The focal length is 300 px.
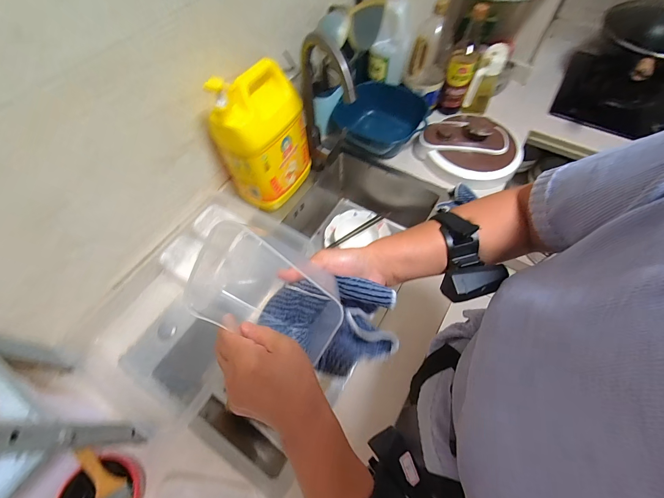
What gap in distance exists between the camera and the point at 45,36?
1.205ft

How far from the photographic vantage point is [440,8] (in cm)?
68.6

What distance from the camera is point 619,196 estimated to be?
0.743ft

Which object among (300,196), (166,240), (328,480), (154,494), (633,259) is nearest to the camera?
(633,259)

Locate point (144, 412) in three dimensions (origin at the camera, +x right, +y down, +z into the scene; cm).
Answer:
(-32.8, 28.7, 52.3)

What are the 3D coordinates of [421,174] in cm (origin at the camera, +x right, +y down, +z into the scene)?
(24.9, -20.7, 82.3)

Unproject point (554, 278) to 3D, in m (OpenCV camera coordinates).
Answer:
(0.187, 0.025, 0.250)

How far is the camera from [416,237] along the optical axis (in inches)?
13.68

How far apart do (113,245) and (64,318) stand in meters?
0.15

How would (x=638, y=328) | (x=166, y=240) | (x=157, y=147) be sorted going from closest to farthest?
(x=638, y=328), (x=157, y=147), (x=166, y=240)

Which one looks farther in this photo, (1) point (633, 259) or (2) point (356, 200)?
(2) point (356, 200)

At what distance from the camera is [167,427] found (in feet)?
1.70

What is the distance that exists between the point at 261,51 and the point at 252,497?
2.822ft

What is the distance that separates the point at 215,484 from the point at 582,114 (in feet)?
4.31

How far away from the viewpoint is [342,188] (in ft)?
3.25

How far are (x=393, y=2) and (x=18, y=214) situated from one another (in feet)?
2.91

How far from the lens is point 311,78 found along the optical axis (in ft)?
2.13

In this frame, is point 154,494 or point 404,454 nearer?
point 404,454

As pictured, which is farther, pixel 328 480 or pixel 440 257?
pixel 440 257

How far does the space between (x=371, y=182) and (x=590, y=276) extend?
2.561 feet

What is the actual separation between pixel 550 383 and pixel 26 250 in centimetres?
67.4

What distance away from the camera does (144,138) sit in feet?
1.75

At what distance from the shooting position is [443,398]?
15.83 inches
